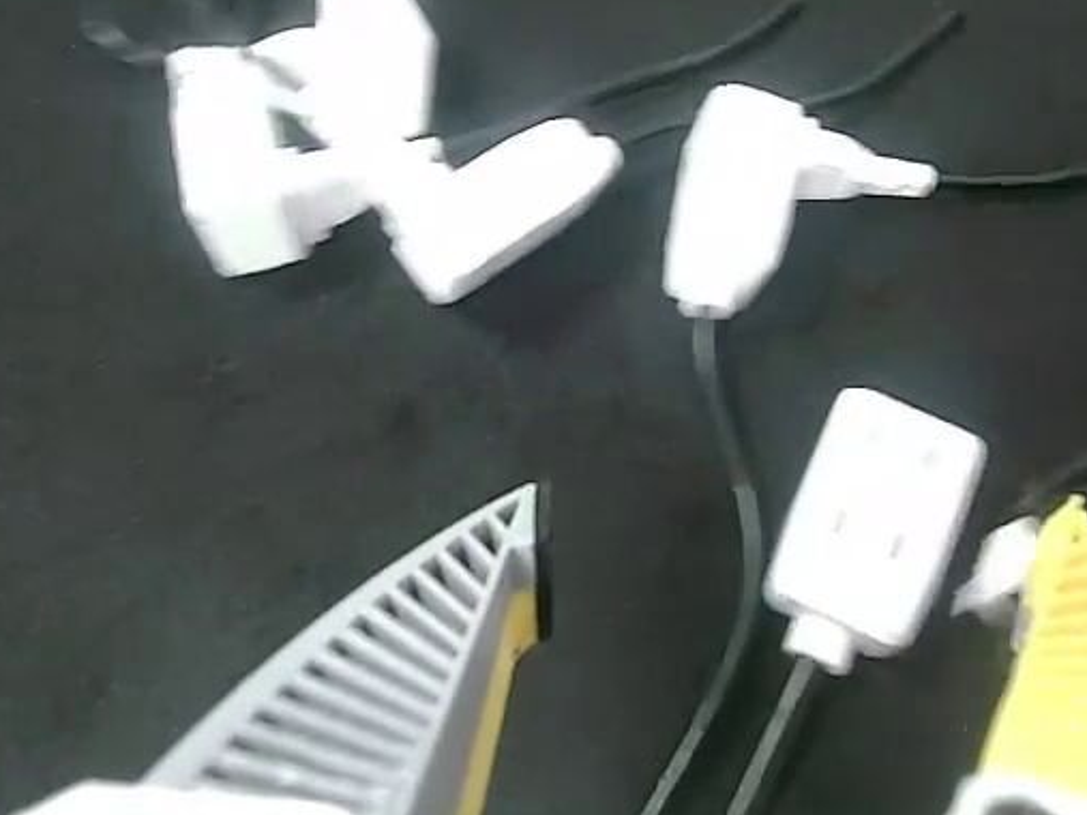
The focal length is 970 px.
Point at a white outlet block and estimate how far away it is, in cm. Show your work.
Location: (884, 515)
Edges: (819, 658), (920, 410)
Apparent size = sqrt((920 - 819)^2 + (658 - 410)^2) = 268 px
Real size: about 5.6 cm
Distance from the camera = focal length * real size / apparent size = 970 * 5.6 / 268 = 20.3 cm
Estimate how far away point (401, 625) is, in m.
0.099
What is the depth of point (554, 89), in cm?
27.8
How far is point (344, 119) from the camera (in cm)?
24.3
